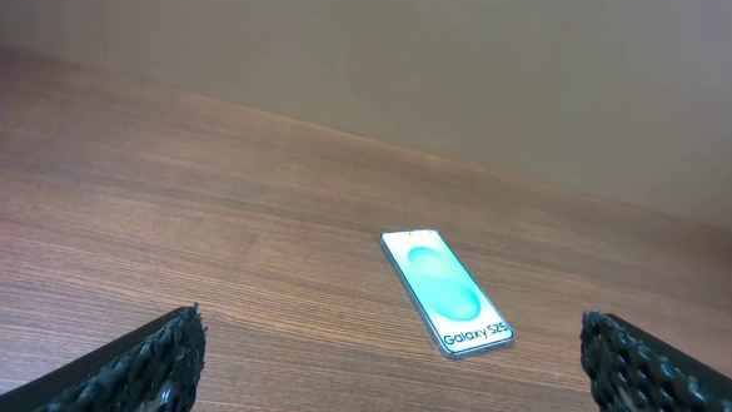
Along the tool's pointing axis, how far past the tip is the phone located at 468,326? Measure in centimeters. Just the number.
17.8

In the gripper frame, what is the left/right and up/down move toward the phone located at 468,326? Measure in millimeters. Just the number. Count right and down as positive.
56, 176

